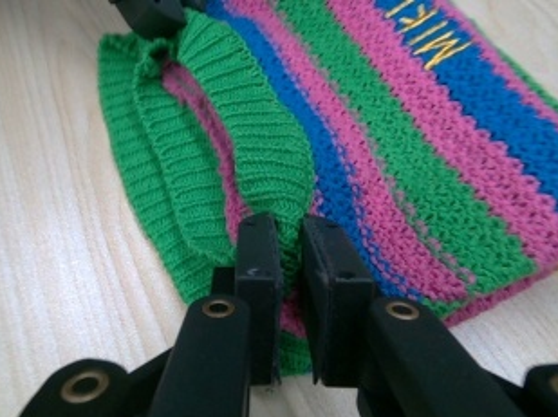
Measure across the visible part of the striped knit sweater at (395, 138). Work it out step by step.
Actual size: about 11.1 cm
Endpoints: (143, 228), (540, 88)
Apparent size = sqrt((540 - 143)^2 + (228 - 88)^2) = 421 px
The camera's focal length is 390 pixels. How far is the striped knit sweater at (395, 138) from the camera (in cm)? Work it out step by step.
Depth = focal length * actual size / apparent size = 390 * 11.1 / 421 = 10.3 cm
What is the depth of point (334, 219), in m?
0.10
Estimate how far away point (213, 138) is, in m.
0.12
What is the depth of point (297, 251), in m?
0.09
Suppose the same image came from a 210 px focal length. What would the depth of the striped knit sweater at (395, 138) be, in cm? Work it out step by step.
Depth = focal length * actual size / apparent size = 210 * 11.1 / 421 = 5.5 cm
